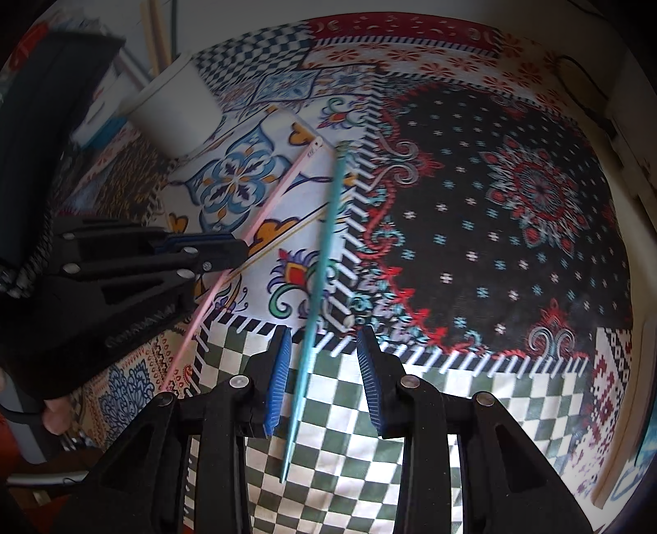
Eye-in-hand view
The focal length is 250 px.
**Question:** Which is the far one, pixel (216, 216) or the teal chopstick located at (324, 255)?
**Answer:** pixel (216, 216)

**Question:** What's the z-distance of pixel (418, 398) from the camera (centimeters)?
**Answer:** about 6.8 cm

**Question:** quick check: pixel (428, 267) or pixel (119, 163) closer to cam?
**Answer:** pixel (428, 267)

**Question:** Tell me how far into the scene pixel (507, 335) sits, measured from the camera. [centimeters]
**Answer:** about 11.3 cm

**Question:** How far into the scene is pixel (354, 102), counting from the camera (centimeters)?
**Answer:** about 19.0 cm

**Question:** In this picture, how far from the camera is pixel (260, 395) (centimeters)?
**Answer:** about 7.0 cm

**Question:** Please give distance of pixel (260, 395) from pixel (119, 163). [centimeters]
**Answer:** about 41.2 cm

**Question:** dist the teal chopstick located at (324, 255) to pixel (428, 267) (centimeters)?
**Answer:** about 6.2 cm

